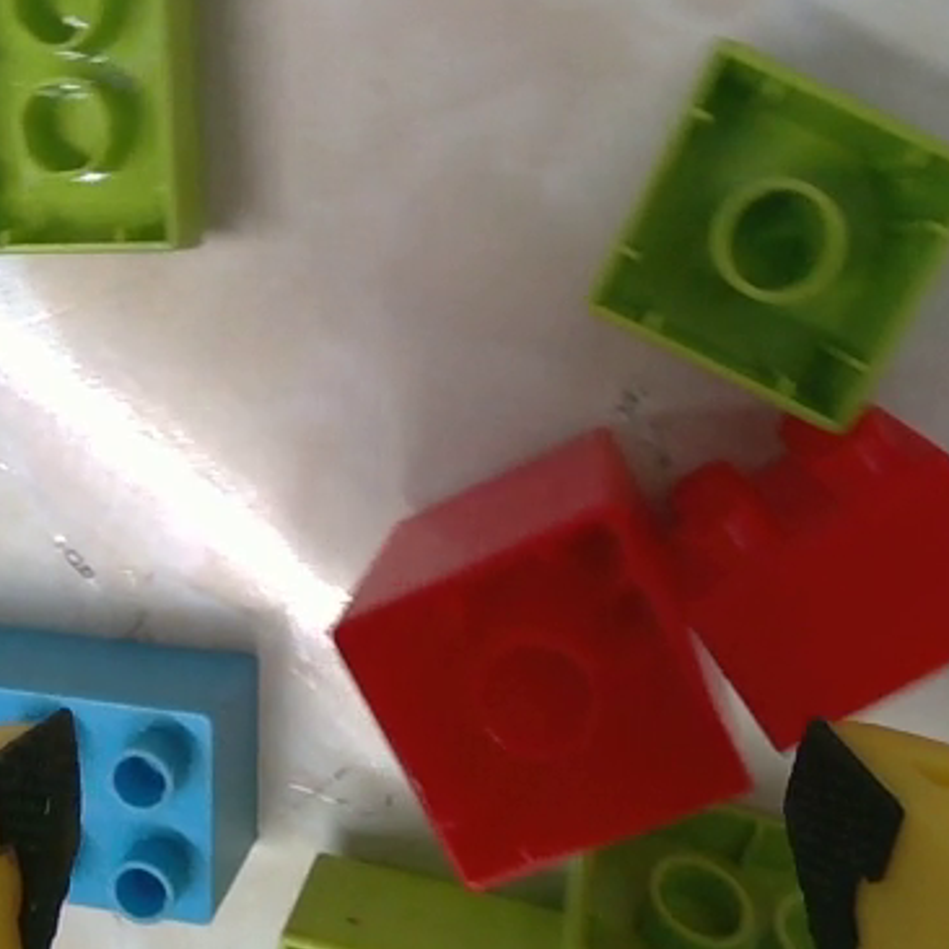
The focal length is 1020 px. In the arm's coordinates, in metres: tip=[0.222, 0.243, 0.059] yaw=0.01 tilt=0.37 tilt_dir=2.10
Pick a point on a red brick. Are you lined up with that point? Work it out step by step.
Red brick: pixel (538, 654)
Spot straight below the gripper: (446, 727)
Offset right in the picture ≈ 0.009 m
Offset up in the picture ≈ 0.008 m
Picture right, in the arm's axes = (cos(yaw), sin(yaw)) = (cos(0.01), sin(0.01)) = (1.000, 0.010)
Picture up, in the arm's axes = (-sin(yaw), cos(yaw)) = (-0.010, 1.000)
Move = offset right × picture right + offset up × picture up = 0.009 × (1.000, 0.010) + 0.008 × (-0.010, 1.000) = (0.009, 0.008) m
New position = tip + move = (0.222, 0.243) + (0.009, 0.008) = (0.231, 0.251) m
Length of the move = √(0.009² + 0.008²) = 0.012 m
Lined up (within 0.02 m)? 0.012 < 0.02, so yes
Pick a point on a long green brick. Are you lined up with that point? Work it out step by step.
Long green brick: pixel (60, 1)
Spot straight below the gripper: (446, 727)
Offset right in the picture ≈ -0.056 m
Offset up in the picture ≈ 0.081 m
Picture right, in the arm's axes = (cos(yaw), sin(yaw)) = (cos(0.01), sin(0.01)) = (1.000, 0.010)
Picture up, in the arm's axes = (-sin(yaw), cos(yaw)) = (-0.010, 1.000)
Move = offset right × picture right + offset up × picture up = -0.056 × (1.000, 0.010) + 0.081 × (-0.010, 1.000) = (-0.057, 0.080) m
New position = tip + move = (0.222, 0.243) + (-0.057, 0.080) = (0.165, 0.323) m
Length of the move = √((-0.057)² + 0.080²) = 0.098 m
Lined up (within 0.02 m)? 0.098 ≥ 0.02, so no
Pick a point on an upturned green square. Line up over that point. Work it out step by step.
Upturned green square: pixel (789, 234)
Spot straight below the gripper: (446, 727)
Offset right in the picture ≈ 0.035 m
Offset up in the picture ≈ 0.050 m
Picture right, in the arm's axes = (cos(yaw), sin(yaw)) = (cos(0.01), sin(0.01)) = (1.000, 0.010)
Picture up, in the arm's axes = (-sin(yaw), cos(yaw)) = (-0.010, 1.000)
Move = offset right × picture right + offset up × picture up = 0.035 × (1.000, 0.010) + 0.050 × (-0.010, 1.000) = (0.035, 0.050) m
New position = tip + move = (0.222, 0.243) + (0.035, 0.050) = (0.257, 0.293) m
Length of the move = √(0.035² + 0.050²) = 0.061 m
Lined up already (within 0.02 m)? 0.061 ≥ 0.02, so no
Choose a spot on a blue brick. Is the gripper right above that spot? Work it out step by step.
Blue brick: pixel (206, 722)
Spot straight below the gripper: (446, 727)
Offset right in the picture ≈ -0.036 m
Offset up in the picture ≈ -0.014 m
Picture right, in the arm's axes = (cos(yaw), sin(yaw)) = (cos(0.01), sin(0.01)) = (1.000, 0.010)
Picture up, in the arm's axes = (-sin(yaw), cos(yaw)) = (-0.010, 1.000)
Move = offset right × picture right + offset up × picture up = -0.036 × (1.000, 0.010) + (-0.014) × (-0.010, 1.000) = (-0.036, -0.014) m
New position = tip + move = (0.222, 0.243) + (-0.036, -0.014) = (0.186, 0.229) m
Length of the move = √((-0.036)² + (-0.014)²) = 0.039 m
Lined up (within 0.02 m)? 0.039 ≥ 0.02, so no
